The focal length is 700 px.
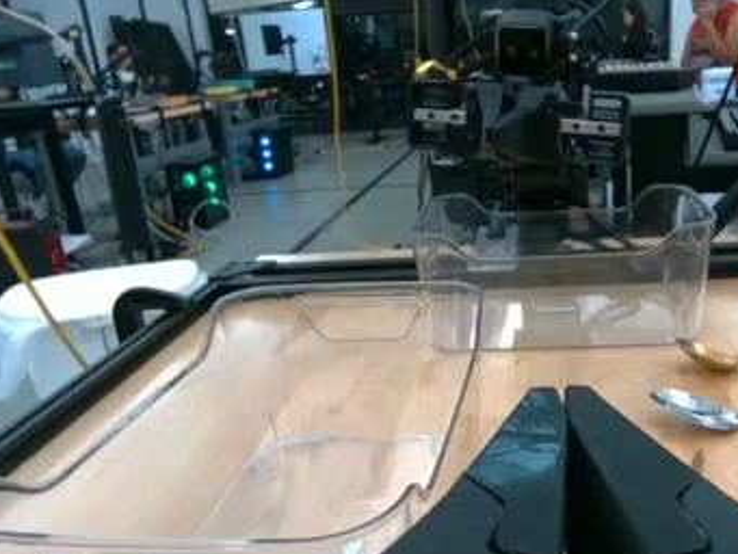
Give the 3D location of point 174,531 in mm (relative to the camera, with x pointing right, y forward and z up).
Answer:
(-108, 412, -144)

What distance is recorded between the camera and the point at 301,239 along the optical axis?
4047mm

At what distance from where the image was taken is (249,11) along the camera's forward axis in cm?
502.7

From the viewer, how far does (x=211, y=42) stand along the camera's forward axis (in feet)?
16.936

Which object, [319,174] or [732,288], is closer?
[732,288]

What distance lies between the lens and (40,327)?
1.767 metres

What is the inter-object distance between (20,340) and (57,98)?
3.397m

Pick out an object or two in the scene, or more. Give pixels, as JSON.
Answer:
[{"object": "person", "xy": [723, 20]}]

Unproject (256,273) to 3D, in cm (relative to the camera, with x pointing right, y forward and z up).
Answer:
(-12.6, 85.3, 0.3)

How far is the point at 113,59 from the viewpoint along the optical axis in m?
4.717

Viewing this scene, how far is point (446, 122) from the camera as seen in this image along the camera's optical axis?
58.6cm

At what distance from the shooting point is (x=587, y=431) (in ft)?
0.275

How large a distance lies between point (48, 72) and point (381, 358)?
4876mm

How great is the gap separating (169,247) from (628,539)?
4.727 metres

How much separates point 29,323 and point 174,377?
1.304 m

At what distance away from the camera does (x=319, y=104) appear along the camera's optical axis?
16.625 feet

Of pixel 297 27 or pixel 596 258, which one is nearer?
pixel 596 258
